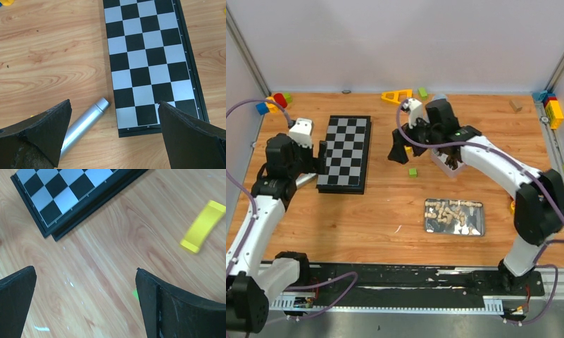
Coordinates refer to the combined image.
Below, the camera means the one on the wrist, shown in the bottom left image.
Q: Looking down from my wrist, is the yellow block at pixel (204, 225) off to my left?
A: No.
Q: how far do I still have to push forward to be even with the board at pixel (84, 180)
A: Approximately 7.8in.
Q: The yellow block at pixel (204, 225): how far in front of the fingers, along the direction the hand points?
A: Approximately 4.4in.
